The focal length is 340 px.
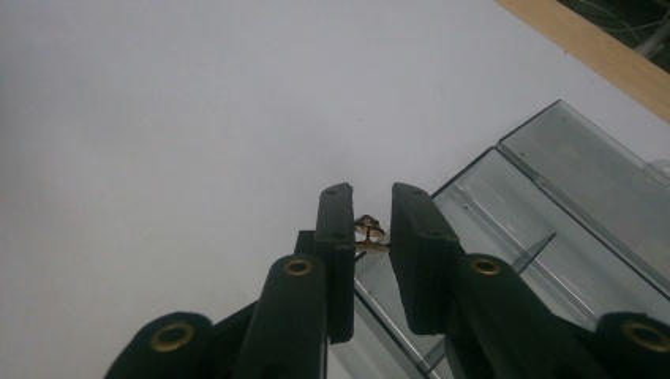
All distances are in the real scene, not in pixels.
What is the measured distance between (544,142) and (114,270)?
311mm

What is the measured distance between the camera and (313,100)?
0.887 feet

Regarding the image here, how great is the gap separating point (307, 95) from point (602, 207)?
0.761 feet

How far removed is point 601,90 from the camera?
300mm

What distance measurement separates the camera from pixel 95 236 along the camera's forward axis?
8.13 inches

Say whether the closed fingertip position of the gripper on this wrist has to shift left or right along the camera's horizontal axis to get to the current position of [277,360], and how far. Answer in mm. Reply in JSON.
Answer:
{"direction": "left", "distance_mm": 16}

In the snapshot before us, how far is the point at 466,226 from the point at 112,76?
0.938 ft

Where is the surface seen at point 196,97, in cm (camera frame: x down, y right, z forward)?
(-7.1, -10.6, 26.3)

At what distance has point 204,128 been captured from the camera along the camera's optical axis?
25.0cm

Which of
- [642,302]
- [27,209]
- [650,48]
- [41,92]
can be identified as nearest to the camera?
[642,302]

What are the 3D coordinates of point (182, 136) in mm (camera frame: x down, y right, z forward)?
(-38, -109, 245)

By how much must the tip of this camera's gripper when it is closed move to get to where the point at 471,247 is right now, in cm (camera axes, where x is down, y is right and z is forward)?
(3.1, 7.9, 10.7)

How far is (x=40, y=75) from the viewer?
0.853 feet

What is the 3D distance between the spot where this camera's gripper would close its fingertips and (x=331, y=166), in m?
0.13

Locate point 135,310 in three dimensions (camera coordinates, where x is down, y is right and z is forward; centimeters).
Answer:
(6.7, -11.1, 18.9)

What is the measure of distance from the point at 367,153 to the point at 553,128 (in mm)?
156

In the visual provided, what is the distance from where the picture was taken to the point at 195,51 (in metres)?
0.28

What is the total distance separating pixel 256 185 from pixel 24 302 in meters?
0.14

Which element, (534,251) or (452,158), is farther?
(452,158)

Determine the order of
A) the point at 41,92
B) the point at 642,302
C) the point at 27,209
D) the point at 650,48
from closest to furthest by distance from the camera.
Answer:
the point at 642,302
the point at 27,209
the point at 41,92
the point at 650,48

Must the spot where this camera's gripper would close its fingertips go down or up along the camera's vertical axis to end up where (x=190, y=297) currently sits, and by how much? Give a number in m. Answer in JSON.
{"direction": "down", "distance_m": 0.055}

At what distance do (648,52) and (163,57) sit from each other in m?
1.69

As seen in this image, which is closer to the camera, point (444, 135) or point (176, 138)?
point (176, 138)

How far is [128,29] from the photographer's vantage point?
0.29 meters

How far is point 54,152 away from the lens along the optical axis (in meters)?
0.23

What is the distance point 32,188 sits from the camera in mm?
217
